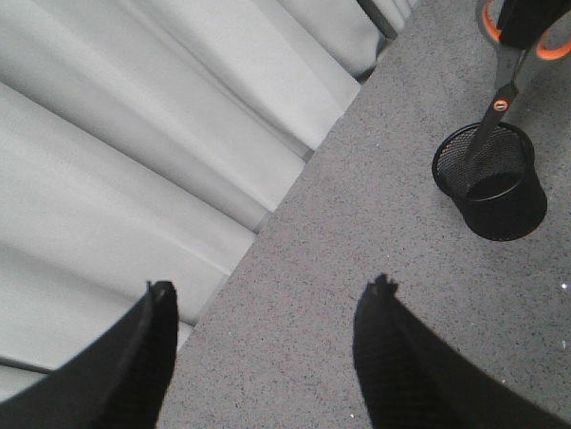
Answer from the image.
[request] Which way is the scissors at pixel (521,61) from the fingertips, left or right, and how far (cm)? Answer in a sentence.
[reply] The lateral offset of the scissors at pixel (521,61) from the gripper fingertips is 19.8 cm to the right.
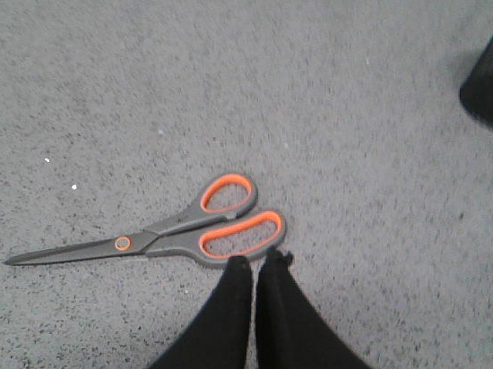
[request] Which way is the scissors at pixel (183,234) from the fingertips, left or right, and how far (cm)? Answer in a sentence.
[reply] The lateral offset of the scissors at pixel (183,234) from the gripper fingertips is 5.2 cm to the left.
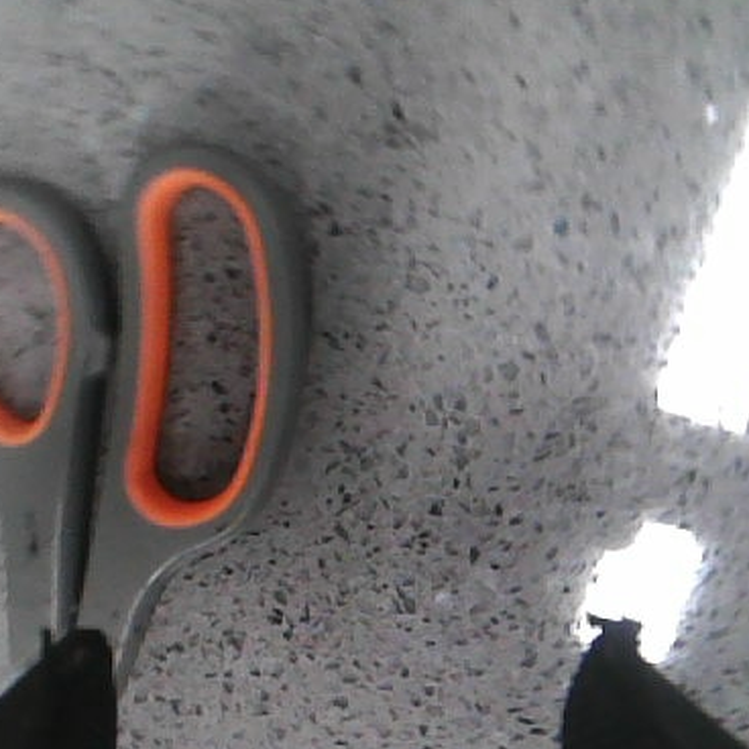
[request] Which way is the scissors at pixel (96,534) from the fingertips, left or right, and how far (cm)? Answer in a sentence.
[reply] The lateral offset of the scissors at pixel (96,534) from the gripper fingertips is 4.6 cm to the left.
